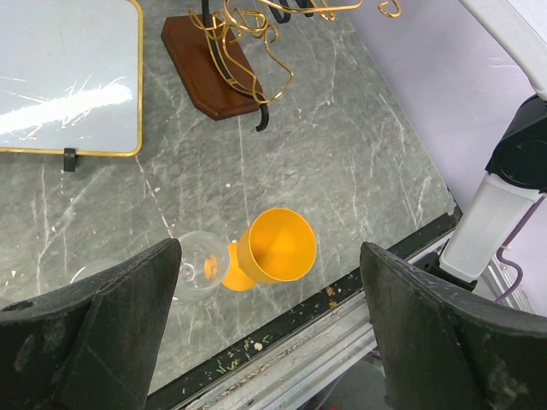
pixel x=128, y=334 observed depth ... 9.8 cm.
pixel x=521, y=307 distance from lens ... 72.9 cm.
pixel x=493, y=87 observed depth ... 65.1 cm.
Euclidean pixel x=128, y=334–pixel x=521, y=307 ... 88.5 cm.
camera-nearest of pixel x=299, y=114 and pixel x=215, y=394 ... Pixel x=215, y=394.
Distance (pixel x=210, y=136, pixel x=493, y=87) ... 55.8 cm.
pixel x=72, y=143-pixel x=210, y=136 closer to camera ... Pixel x=72, y=143.
